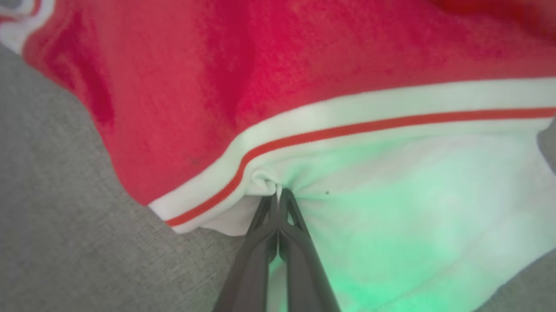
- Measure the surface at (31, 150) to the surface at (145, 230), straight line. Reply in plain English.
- Approximately 5.6 cm.
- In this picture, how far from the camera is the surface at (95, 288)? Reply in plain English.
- About 7.8 cm.
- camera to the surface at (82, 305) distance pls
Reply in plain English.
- Its depth is about 7.8 cm.
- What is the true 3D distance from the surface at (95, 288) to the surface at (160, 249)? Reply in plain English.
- About 2.8 cm.
